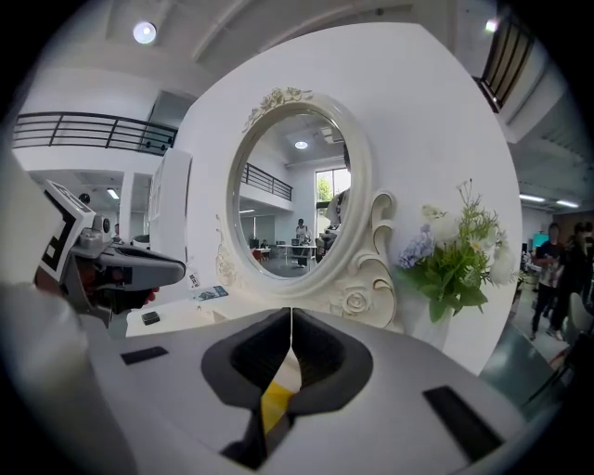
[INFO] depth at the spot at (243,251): 510 millimeters
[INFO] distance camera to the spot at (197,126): 1079 millimeters
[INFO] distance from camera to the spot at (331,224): 342 millimeters
